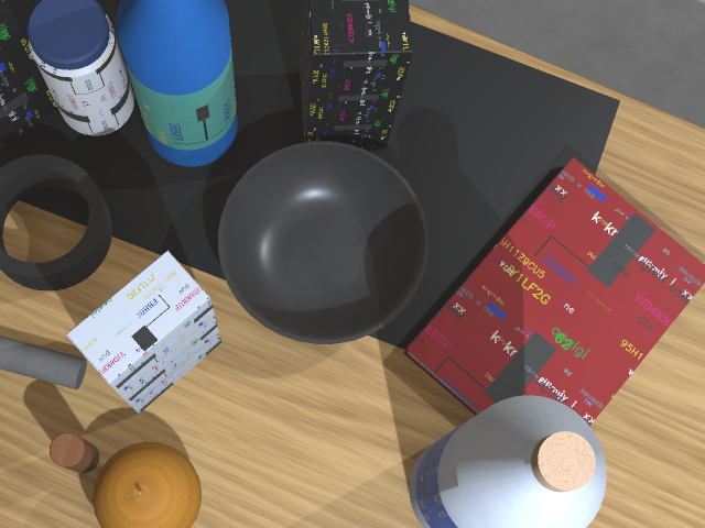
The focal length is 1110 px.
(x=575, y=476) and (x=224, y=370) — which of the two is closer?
(x=575, y=476)

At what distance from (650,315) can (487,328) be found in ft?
0.44

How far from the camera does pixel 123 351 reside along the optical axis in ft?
2.33

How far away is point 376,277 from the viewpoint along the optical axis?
897mm

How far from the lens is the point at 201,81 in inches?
30.00

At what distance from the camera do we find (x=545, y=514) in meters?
0.60

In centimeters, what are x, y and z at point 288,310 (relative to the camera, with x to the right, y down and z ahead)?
(-5.1, 3.7, 88.1)

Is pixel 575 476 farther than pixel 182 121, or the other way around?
pixel 182 121

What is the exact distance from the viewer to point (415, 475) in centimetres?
83.5

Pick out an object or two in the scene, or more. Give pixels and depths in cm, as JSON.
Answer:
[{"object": "box", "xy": [354, 69], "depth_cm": 77.3}, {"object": "bowl", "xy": [323, 242], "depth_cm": 90.5}, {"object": "jar", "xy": [80, 64], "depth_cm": 78.7}, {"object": "cylinder", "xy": [74, 452], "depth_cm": 78.3}]

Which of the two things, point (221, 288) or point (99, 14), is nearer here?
point (99, 14)

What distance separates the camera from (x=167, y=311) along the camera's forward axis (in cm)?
71.8

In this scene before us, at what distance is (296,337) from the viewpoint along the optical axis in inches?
32.98

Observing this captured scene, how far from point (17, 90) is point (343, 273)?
0.29 m

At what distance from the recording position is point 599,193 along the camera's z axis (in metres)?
0.91

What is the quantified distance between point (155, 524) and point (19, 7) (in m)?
0.46

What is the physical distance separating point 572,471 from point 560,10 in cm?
108.6

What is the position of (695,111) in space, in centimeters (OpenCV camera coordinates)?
(50.6, -22.5, 163.7)
